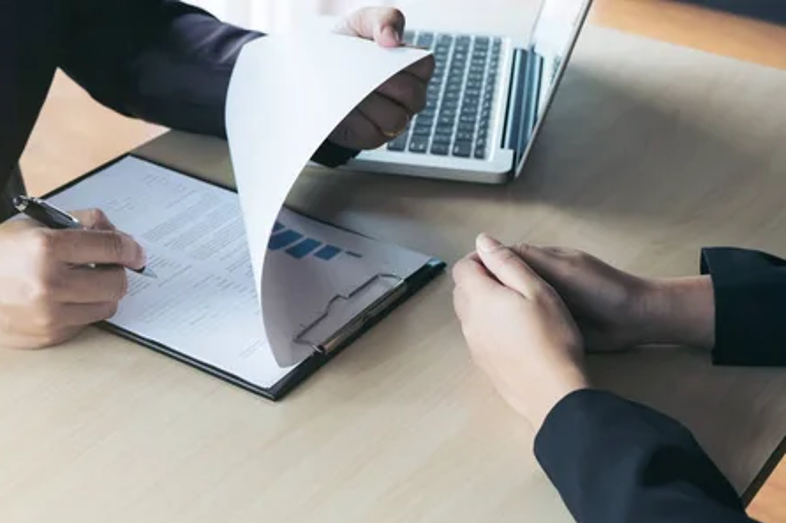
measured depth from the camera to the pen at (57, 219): 1098mm
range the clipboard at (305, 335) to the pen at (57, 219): 190mm
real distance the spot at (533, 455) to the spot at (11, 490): 316mm
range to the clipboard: 1060mm
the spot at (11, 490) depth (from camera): 956mm
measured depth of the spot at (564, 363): 1006mm
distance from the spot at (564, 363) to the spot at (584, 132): 379mm
